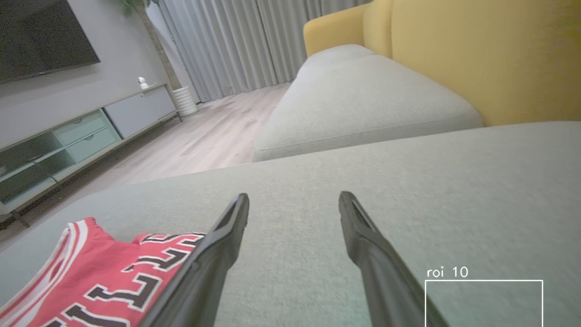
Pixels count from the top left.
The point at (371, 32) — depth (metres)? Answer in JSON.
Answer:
{"answer_m": 1.705}
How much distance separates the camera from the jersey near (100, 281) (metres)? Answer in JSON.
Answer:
{"answer_m": 0.177}
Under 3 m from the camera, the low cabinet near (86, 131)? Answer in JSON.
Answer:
{"answer": true}
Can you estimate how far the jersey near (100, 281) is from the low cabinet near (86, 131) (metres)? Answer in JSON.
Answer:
{"answer_m": 2.243}
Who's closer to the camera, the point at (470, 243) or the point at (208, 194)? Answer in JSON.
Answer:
{"answer": "point at (470, 243)"}
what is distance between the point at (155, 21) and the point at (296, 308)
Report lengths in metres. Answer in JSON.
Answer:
{"answer_m": 4.149}
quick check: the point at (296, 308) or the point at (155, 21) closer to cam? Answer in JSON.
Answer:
{"answer": "point at (296, 308)"}
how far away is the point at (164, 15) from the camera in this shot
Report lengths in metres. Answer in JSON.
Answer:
{"answer_m": 3.165}
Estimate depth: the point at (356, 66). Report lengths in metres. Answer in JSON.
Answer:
{"answer_m": 1.006}
